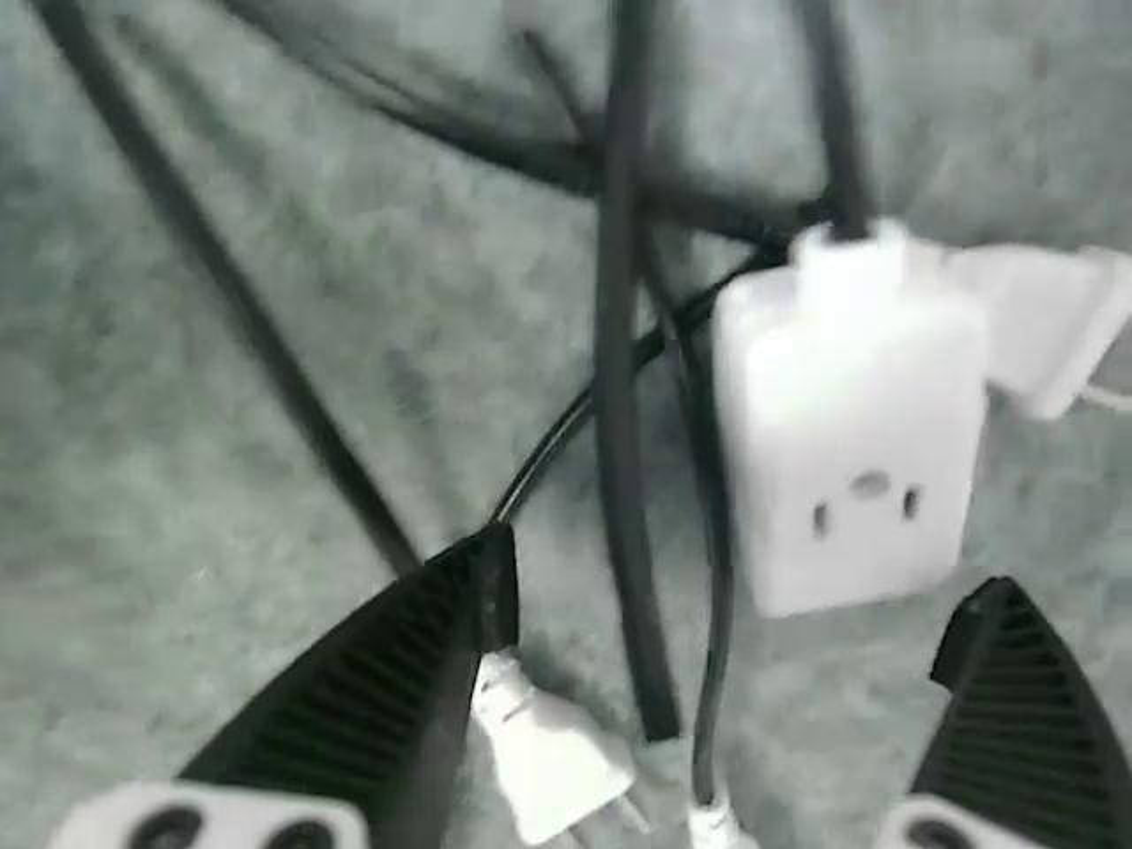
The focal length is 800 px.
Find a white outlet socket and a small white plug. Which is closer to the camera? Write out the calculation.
White outlet socket: at (849, 425), depth: about 11.0 cm
Small white plug: at (550, 754), depth: about 14.7 cm
Depths: 11.0 < 14.7
Answer: white outlet socket
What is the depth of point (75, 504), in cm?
13.4
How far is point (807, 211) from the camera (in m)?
0.116
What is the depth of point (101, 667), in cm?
14.9
